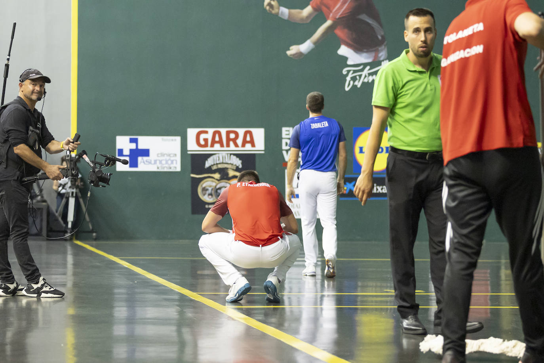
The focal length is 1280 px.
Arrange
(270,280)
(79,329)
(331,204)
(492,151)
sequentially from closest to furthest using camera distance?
(492,151), (79,329), (270,280), (331,204)

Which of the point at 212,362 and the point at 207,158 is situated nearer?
the point at 212,362

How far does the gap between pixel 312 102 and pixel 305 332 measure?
241 inches

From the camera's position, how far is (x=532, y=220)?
17.8ft

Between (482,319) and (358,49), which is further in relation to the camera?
(358,49)

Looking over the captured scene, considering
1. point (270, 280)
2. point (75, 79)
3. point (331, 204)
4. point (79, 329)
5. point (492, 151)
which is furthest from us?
point (75, 79)

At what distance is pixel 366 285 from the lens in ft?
39.9

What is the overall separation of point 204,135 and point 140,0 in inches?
103

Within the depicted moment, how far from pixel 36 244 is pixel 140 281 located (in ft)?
25.2

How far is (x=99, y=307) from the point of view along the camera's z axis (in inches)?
375

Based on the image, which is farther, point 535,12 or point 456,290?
point 535,12

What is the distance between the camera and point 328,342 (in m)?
7.23

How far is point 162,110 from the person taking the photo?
22406 mm

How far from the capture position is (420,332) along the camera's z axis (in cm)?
759

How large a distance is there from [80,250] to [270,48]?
602cm

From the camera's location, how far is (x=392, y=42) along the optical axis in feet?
74.0

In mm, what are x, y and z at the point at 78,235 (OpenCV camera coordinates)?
(-3311, 932, 21984)

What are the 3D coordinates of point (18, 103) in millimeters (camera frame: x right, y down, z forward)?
(-2080, -640, 10516)

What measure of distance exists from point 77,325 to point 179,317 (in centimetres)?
86

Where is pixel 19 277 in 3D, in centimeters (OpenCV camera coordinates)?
(-247, 94, 1253)

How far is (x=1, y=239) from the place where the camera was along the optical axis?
10.5 metres

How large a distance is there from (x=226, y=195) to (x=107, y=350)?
330 cm

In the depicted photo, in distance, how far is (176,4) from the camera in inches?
883
